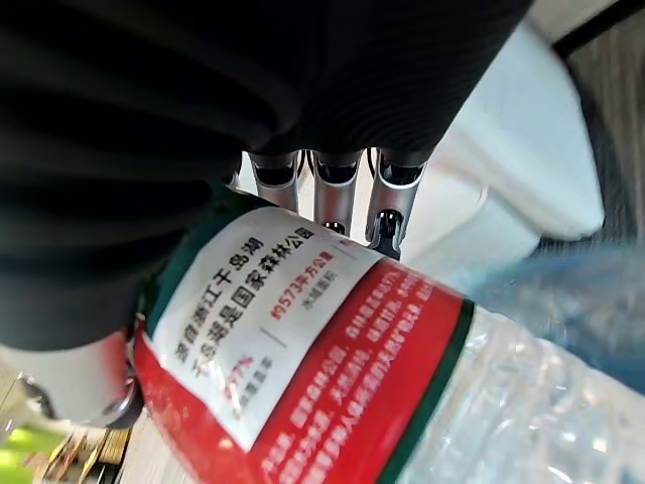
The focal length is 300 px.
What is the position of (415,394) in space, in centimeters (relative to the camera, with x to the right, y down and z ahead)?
(2.0, 2.8, 6.1)

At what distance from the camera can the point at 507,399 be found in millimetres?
63

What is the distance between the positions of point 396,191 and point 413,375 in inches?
3.11

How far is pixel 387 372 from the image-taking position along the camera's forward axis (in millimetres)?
63

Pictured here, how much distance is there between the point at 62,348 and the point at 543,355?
103 millimetres

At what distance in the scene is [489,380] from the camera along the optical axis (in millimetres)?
64

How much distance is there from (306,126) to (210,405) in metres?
0.07

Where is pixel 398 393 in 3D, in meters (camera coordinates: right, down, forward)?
(0.017, 0.028, 0.061)

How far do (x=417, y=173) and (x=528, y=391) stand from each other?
0.264 feet

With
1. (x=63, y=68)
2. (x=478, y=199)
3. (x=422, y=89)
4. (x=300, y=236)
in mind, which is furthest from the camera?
(x=478, y=199)

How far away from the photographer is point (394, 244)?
137 mm

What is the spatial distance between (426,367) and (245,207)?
0.206 ft

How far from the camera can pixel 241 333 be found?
68mm

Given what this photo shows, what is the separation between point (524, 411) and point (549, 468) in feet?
0.03

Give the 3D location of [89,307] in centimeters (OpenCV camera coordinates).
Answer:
(-4.1, 0.9, 5.6)

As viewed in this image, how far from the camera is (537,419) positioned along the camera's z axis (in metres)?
0.06

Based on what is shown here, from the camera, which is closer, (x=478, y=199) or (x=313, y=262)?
(x=313, y=262)

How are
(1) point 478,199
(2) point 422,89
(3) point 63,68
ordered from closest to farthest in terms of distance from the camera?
1. (3) point 63,68
2. (2) point 422,89
3. (1) point 478,199

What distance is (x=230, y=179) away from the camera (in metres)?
0.10

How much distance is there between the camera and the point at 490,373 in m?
0.06

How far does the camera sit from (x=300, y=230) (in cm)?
8.4

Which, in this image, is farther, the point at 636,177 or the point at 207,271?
the point at 636,177

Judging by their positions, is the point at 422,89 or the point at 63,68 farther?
the point at 422,89
